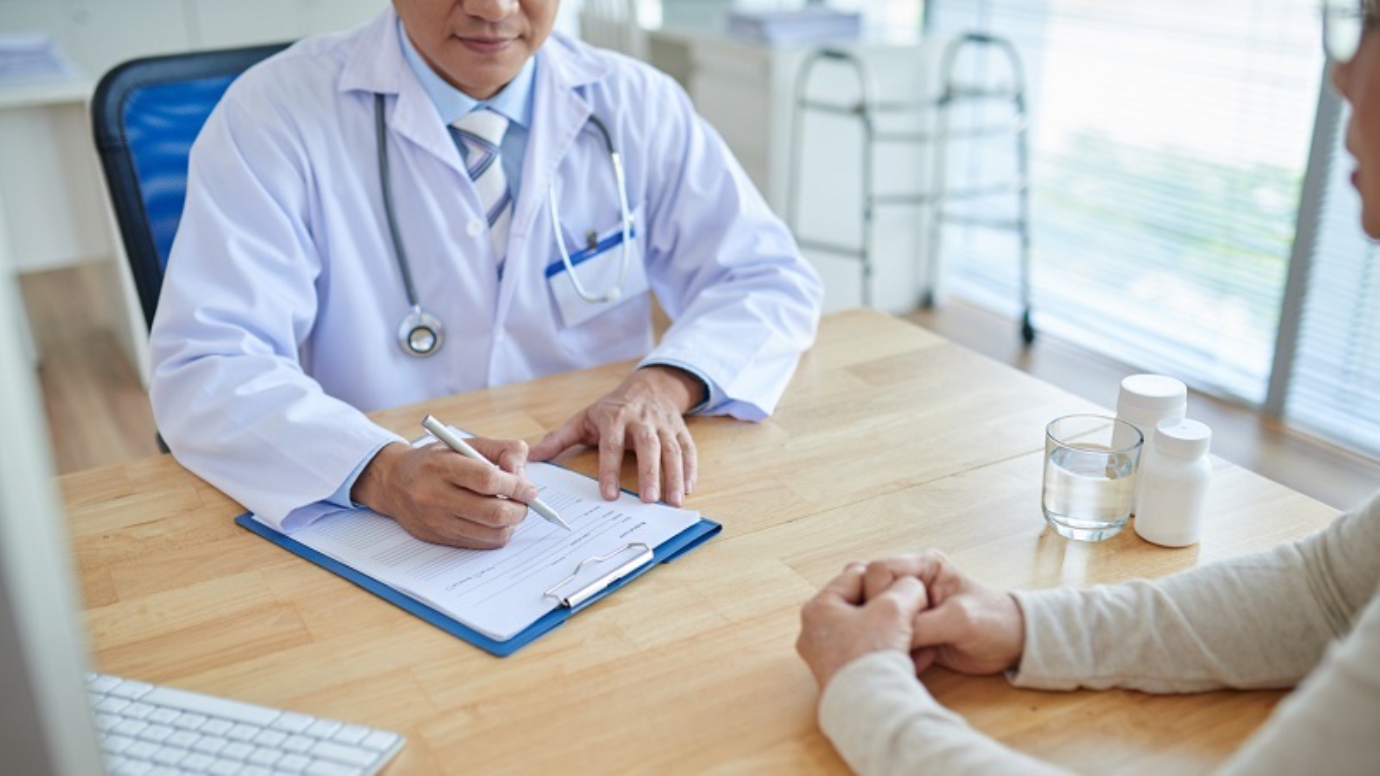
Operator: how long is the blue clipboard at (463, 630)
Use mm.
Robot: around 287 millimetres
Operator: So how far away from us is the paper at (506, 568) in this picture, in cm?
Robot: Looks like 114.3 centimetres.
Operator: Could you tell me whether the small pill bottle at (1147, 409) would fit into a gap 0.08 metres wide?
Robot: yes
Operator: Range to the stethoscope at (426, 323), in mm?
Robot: Roughly 1471 millimetres from the viewpoint.
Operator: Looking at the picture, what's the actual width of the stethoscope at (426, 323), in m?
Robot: My estimate is 0.181 metres.
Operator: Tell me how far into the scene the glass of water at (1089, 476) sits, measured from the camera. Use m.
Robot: 1.165 metres or so.
